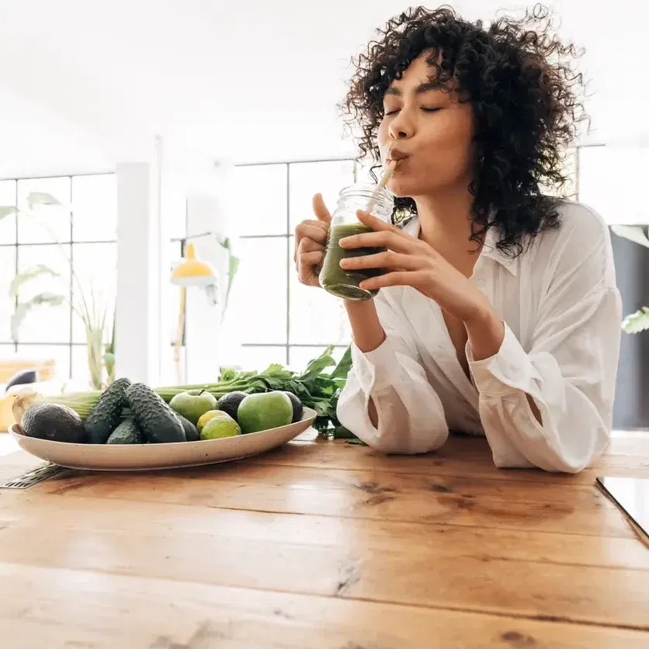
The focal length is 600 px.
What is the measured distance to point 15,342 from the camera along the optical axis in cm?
909

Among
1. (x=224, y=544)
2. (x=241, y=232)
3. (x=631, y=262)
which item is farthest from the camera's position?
(x=241, y=232)

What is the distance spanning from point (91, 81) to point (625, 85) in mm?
4443

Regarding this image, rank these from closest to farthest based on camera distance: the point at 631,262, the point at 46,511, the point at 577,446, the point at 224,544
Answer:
the point at 224,544 → the point at 46,511 → the point at 577,446 → the point at 631,262

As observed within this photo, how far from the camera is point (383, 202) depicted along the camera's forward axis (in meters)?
0.91

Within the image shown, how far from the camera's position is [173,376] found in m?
7.27

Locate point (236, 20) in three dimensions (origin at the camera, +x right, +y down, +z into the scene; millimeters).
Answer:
(-587, -2025, 3998)

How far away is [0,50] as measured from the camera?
4.30m

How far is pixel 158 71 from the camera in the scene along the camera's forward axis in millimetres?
4715

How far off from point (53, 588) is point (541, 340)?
89 cm

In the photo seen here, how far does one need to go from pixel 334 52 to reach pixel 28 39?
215 centimetres

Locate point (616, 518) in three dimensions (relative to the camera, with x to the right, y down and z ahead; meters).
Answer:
(0.39, 0.26, 0.79)

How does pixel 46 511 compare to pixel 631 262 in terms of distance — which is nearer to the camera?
pixel 46 511

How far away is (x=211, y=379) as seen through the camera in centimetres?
716

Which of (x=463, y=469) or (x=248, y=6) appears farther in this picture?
(x=248, y=6)

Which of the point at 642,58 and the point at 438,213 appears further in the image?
the point at 642,58

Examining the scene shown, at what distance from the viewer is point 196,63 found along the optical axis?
180 inches

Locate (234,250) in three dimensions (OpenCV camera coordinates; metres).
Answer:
(-1.11, -0.91, 7.35)

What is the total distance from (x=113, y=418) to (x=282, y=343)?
7.03 meters

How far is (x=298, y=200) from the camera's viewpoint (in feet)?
26.0

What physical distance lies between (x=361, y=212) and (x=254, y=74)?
4.40 meters

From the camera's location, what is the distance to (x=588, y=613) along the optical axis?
528mm

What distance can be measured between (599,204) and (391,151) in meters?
6.19
